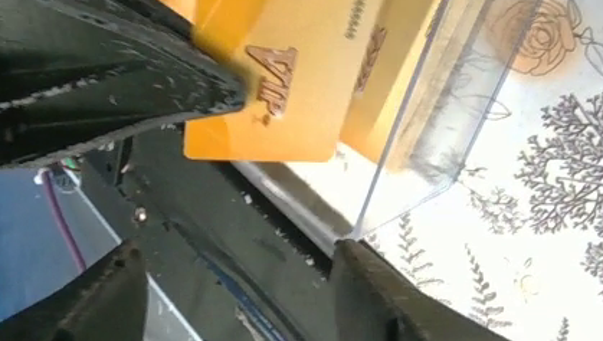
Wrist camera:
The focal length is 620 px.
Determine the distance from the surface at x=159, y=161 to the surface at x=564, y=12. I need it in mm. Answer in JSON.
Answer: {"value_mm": 256}
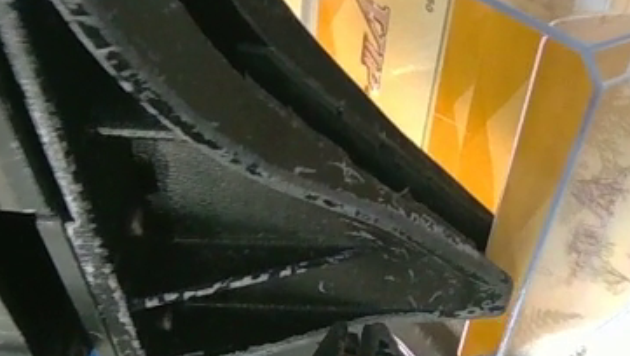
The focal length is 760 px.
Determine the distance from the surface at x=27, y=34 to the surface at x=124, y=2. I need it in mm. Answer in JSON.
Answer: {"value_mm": 13}
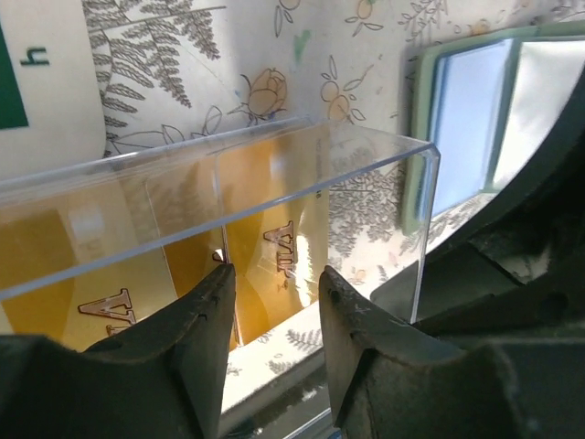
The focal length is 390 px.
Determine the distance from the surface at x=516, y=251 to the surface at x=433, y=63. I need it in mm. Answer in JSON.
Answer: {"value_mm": 104}
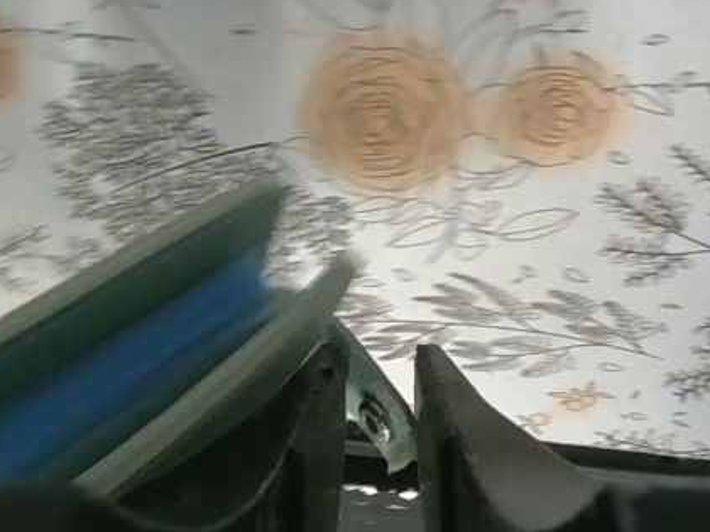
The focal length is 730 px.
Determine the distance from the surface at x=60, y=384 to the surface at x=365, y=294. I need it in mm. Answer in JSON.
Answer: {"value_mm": 124}
